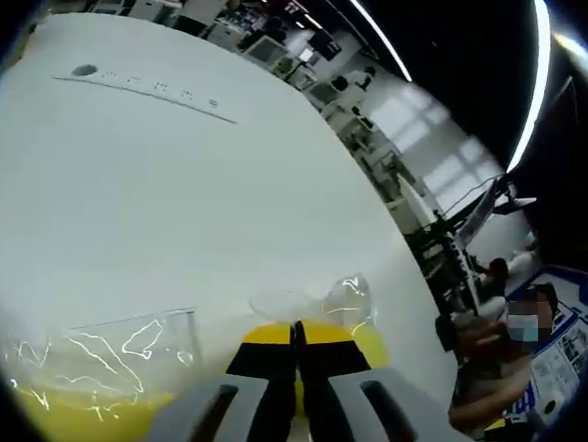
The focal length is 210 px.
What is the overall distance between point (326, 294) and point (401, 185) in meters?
1.867

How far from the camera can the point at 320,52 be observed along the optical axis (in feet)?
8.241

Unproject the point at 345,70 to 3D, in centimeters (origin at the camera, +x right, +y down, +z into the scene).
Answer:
(149.8, -437.9, 489.5)

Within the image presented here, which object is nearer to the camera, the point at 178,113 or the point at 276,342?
the point at 276,342

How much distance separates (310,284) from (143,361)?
149 mm

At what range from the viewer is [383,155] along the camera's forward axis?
4.219 metres

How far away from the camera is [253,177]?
0.725 ft

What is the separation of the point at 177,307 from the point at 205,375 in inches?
1.66

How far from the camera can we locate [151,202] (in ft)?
0.406

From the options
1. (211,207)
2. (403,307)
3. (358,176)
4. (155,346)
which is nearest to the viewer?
(155,346)

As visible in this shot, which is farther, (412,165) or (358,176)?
(412,165)

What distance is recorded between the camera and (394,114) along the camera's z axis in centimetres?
412.8

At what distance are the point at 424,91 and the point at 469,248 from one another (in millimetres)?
3666

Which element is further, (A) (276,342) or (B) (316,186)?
(B) (316,186)

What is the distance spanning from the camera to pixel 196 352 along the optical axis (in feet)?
0.299

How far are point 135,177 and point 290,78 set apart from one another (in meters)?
3.895

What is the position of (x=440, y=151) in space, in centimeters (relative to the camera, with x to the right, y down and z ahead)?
(306.6, -145.8, 347.5)

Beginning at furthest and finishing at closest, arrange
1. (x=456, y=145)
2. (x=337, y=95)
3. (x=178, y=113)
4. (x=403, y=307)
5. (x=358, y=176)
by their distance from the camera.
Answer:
(x=456, y=145) → (x=337, y=95) → (x=358, y=176) → (x=403, y=307) → (x=178, y=113)

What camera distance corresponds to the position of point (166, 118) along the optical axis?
17.7cm

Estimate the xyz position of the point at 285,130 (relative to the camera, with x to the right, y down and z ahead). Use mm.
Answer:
(-17, -171, 375)

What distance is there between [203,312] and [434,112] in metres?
5.296

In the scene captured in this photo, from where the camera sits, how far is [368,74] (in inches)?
97.18

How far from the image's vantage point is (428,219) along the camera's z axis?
5.151 feet
